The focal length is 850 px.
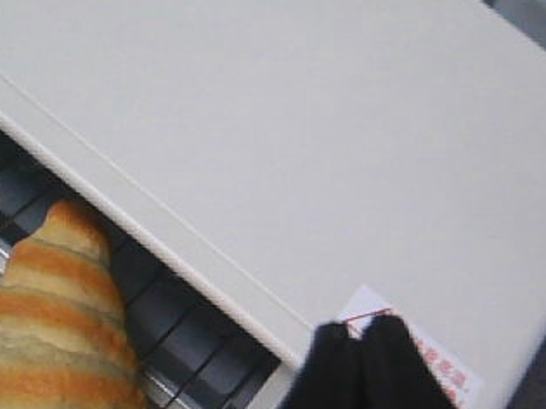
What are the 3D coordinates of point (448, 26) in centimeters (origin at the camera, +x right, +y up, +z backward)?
(7.9, 8.1, -37.6)

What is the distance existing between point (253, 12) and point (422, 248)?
0.12m

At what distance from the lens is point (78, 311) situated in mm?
357

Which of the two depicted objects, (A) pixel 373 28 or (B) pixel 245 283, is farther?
(A) pixel 373 28

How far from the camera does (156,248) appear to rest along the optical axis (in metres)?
0.29

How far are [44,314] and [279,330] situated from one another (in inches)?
4.44

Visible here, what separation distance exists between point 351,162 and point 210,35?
0.07m

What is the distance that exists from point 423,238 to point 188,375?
6.75 inches

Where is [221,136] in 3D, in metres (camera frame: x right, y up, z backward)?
(-0.019, 0.025, -0.315)

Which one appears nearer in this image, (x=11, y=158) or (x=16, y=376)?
(x=16, y=376)

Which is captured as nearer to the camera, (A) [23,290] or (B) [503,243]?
(B) [503,243]

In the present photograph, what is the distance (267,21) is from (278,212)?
0.09 meters

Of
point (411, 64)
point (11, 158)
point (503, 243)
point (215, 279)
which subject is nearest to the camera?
point (215, 279)

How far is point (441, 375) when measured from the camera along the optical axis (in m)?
0.29

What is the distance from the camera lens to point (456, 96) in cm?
35.7

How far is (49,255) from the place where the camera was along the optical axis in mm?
370

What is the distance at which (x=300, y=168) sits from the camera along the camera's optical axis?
31.6 centimetres

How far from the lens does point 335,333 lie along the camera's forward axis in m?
0.11

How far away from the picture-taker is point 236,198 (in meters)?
0.30

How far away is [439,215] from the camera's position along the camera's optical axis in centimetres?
32.3

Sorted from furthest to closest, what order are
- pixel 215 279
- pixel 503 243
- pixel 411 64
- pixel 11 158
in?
pixel 11 158
pixel 411 64
pixel 503 243
pixel 215 279

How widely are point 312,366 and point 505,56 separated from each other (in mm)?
308

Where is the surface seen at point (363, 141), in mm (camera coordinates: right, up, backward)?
(35, 25, -331)
